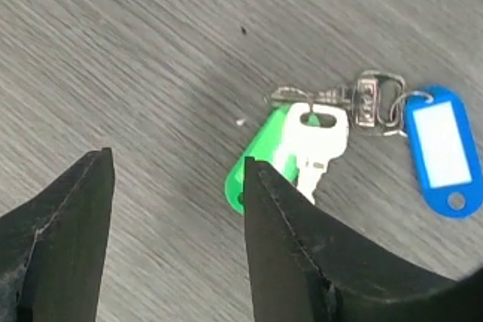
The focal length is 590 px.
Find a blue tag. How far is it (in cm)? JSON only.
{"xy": [449, 176], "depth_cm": 20.9}
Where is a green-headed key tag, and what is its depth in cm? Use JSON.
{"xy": [264, 146], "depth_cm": 22.7}
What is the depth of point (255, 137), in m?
0.229
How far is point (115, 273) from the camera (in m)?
0.240
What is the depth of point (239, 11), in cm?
23.0
